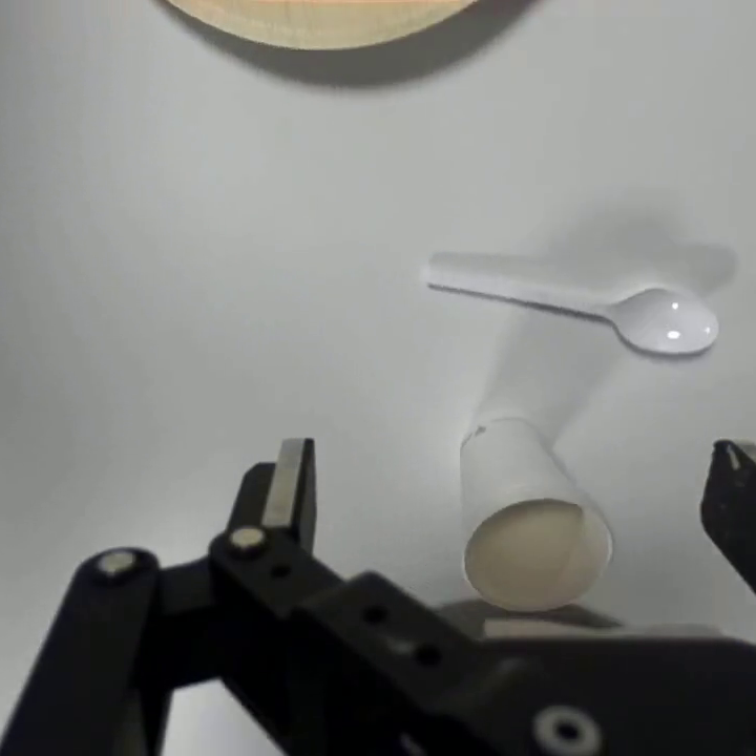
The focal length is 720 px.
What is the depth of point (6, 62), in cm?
35.4
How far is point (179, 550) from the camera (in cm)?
49.3
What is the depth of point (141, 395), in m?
0.437
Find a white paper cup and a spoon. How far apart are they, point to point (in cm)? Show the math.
White paper cup: at (537, 542), depth ≈ 39.0 cm
Spoon: at (663, 318), depth ≈ 40.1 cm
Offset across the image ≈ 14.2 cm
Depth offset = 40.1 - 39.0 = 1.1 cm
Distance = √(offset across the image² + depth offset²) = √(14.2² + 1.1²) = 14.2 cm
